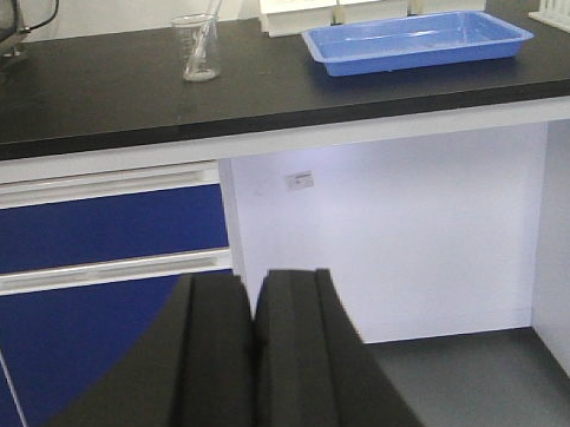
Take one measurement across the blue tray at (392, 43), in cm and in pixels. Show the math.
Physical span ~ 32.6 cm
Edge pixels: (311, 53), (521, 29)
Span in pixels = sqrt((521 - 311)**2 + (53 - 29)**2) = 211 px
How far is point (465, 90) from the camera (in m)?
0.785
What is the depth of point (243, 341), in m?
0.096
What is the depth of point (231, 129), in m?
0.784
